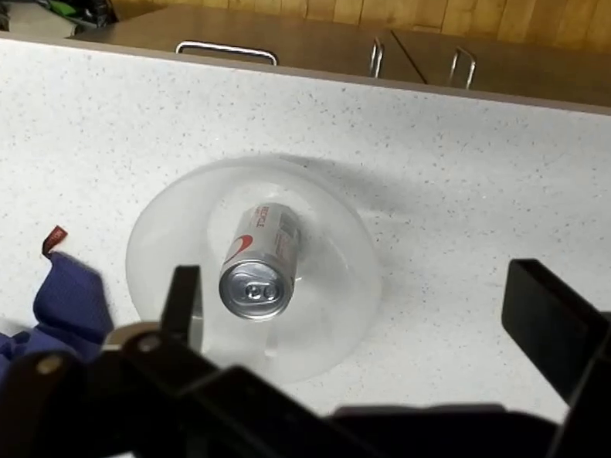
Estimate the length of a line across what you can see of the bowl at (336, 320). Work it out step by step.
Real size ≈ 19.4 cm
Edge pixels: (152, 199), (367, 331)
Size in the image = √((367 - 152)² + (331 - 199)²) = 252 px
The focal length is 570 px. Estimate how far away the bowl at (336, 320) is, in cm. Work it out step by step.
Distance from the camera = focal length · real size / size in the image = 570 · 19.4 / 252 = 43.9 cm
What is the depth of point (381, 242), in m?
0.496
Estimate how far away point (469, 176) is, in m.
0.459
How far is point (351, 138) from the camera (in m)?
0.462
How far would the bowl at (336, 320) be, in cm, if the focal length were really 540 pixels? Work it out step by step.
Distance from the camera = focal length · real size / size in the image = 540 · 19.4 / 252 = 41.6 cm
